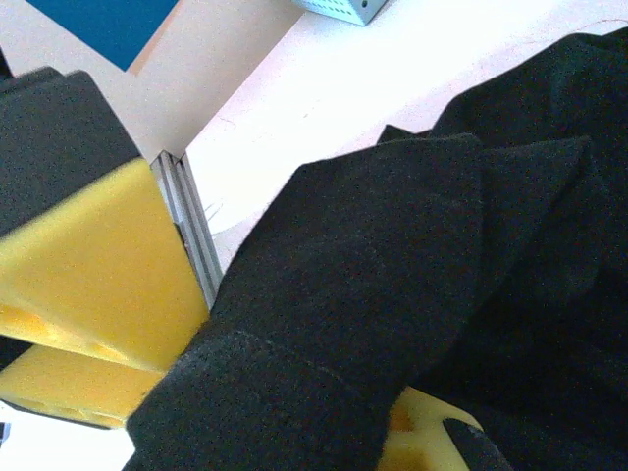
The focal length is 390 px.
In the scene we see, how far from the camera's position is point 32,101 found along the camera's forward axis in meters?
0.076

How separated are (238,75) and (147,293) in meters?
0.679

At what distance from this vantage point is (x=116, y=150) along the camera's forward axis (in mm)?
73

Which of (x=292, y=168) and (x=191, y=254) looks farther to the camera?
(x=191, y=254)

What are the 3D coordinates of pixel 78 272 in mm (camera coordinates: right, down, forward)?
(-38, 6, 62)

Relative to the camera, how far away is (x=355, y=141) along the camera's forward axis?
1.318ft

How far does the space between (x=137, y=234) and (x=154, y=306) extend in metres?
0.014

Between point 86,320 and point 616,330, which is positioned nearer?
point 86,320

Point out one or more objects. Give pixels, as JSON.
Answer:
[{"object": "black cloth", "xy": [393, 255]}]

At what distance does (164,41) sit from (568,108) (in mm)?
579

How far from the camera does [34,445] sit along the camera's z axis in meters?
0.572

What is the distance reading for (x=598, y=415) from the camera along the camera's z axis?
0.170m

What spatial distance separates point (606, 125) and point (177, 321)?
0.257 meters

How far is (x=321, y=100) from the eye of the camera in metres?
0.468

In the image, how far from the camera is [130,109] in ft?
2.106

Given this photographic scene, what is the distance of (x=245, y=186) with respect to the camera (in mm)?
496

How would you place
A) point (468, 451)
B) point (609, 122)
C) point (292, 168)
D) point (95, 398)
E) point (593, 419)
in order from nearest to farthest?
point (468, 451), point (95, 398), point (593, 419), point (609, 122), point (292, 168)

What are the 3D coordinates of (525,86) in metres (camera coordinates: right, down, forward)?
(0.149, -0.104, 0.267)
